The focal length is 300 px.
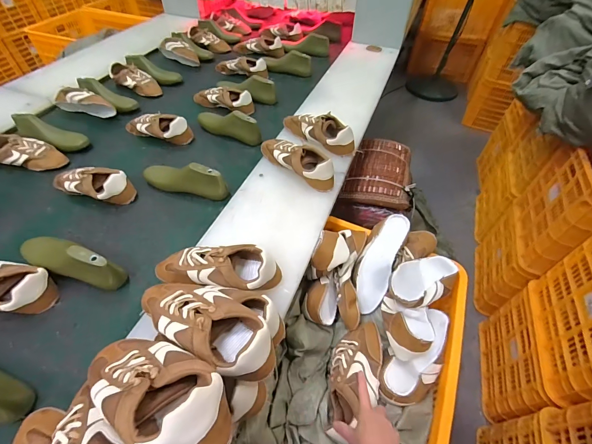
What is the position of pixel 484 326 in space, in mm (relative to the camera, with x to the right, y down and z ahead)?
(826, 458, 1325)

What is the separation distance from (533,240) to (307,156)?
918mm

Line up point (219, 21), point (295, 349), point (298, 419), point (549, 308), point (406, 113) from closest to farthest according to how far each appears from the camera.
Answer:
1. point (298, 419)
2. point (295, 349)
3. point (549, 308)
4. point (219, 21)
5. point (406, 113)

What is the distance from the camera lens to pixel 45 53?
1853mm

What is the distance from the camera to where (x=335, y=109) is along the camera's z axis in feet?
3.47

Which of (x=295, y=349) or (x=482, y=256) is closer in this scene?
(x=295, y=349)

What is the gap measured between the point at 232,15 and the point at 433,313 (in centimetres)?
181.2

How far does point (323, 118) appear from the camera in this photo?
882 millimetres

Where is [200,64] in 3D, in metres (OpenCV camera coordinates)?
(-0.430, -0.706, 1.358)

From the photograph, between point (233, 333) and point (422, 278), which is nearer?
point (233, 333)

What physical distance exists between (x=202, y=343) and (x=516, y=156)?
172.3 cm

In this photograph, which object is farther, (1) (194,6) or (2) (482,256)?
(1) (194,6)

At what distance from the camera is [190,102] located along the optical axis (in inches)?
46.71

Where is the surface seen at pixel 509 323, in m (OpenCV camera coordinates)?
(0.817, 0.387, 1.157)

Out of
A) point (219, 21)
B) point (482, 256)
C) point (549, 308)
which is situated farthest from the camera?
point (219, 21)

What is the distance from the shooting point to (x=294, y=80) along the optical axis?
1.37 m

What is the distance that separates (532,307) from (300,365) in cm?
89.7

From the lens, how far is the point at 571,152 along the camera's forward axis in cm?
107.3

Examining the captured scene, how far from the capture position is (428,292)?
685 mm

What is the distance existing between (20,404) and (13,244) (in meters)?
0.43

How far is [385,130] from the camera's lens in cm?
200.4

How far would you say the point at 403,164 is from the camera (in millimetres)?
1086

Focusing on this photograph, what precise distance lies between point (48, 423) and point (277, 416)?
0.35 metres
